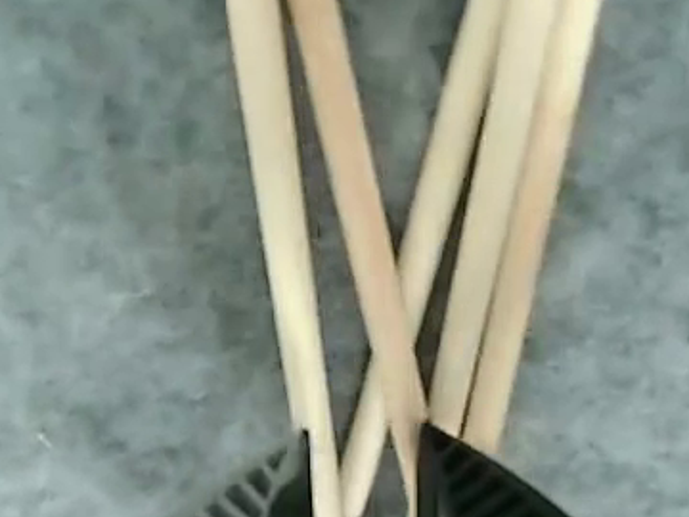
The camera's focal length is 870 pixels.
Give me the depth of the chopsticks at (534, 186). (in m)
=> Approximately 0.120 m.
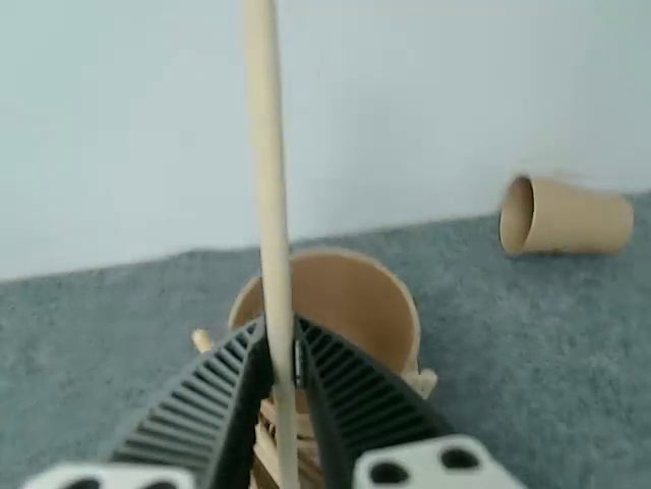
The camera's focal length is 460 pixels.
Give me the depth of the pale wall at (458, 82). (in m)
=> Approximately 0.354 m.
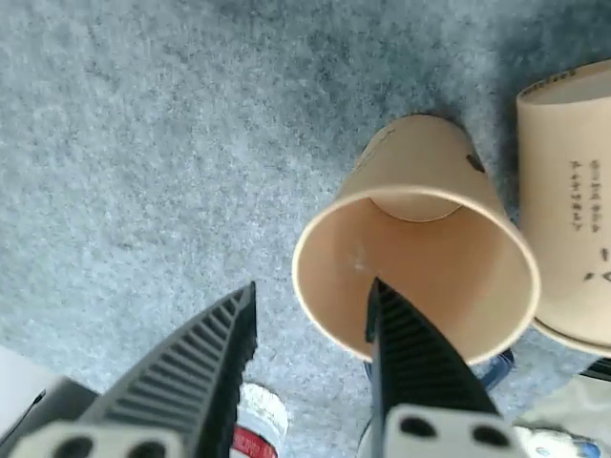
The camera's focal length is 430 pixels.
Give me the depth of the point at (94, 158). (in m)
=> Approximately 0.288 m.
